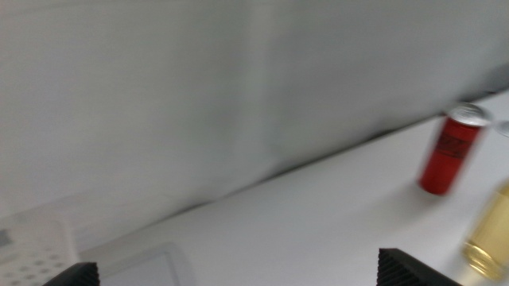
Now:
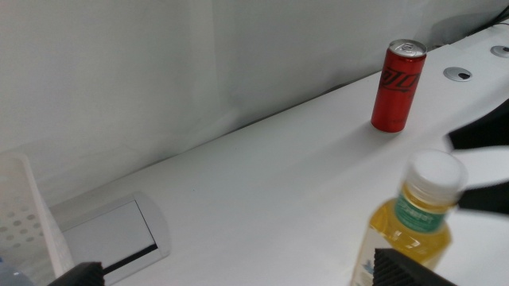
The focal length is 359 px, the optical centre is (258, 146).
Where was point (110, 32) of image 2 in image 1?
[159, 92]
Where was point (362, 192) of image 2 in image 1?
hidden
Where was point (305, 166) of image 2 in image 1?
[345, 230]
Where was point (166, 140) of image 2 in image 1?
[203, 186]
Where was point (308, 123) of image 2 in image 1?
[351, 179]
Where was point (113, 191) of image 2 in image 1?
[147, 238]
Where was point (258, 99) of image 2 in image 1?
[299, 147]
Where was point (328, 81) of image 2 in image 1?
[372, 127]
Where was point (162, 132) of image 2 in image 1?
[200, 180]
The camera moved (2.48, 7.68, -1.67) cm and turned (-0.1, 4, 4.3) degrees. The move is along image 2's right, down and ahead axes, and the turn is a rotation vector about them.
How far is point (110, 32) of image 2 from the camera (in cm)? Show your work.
In image 1: (159, 92)
Lens distortion: small
Without the rotation = (159, 92) rotated by (0.1, -4, -4.3) degrees = (128, 99)
Parallax in y = 99 − 32 = 67 px
Pixels from centre = 99 − 146 = -47 px
Depth = (focal length × move down − pixels from centre × move ahead) / parallax = (359 × 7.68 − (-47) × (-1.67)) / 67 = (2757.12 − 78.49) / 67 = 2678.63 / 67 = 40.0 cm
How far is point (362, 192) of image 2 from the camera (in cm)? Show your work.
In image 1: hidden, so can't triangulate
Depth by eye ≈ 47.5 cm
